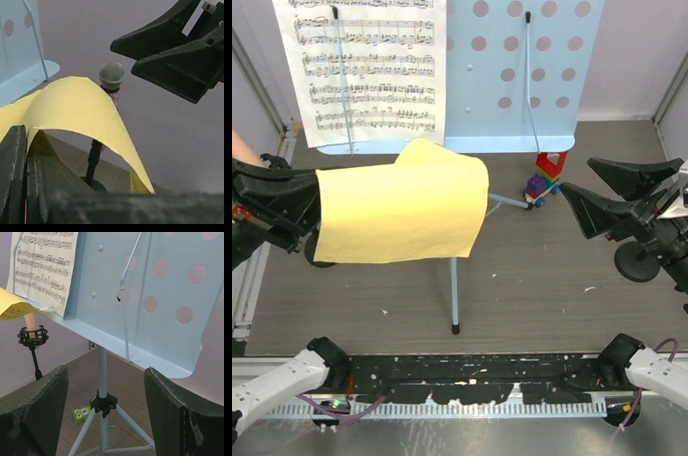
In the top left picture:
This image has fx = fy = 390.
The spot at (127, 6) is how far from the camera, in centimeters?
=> It's about 89.8 cm away.
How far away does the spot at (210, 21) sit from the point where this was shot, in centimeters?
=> About 45.1 cm from the camera.
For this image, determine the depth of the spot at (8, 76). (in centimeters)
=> Looks like 42.9 cm.
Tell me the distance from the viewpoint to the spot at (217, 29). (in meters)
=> Somewhere near 0.414 m.
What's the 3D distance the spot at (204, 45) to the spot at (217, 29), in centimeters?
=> Looks like 2.3 cm.
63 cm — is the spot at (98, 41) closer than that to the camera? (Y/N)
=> N
